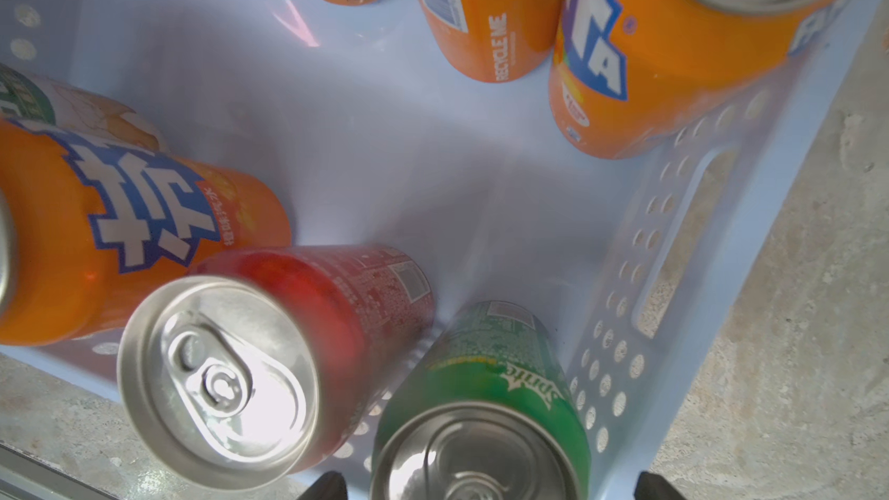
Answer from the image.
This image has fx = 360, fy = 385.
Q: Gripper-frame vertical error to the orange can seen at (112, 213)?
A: up by 5.8 centimeters
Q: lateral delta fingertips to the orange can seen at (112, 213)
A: left by 11.8 centimeters
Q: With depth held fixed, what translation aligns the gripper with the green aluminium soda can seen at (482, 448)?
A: left by 0.2 centimeters, up by 1.4 centimeters
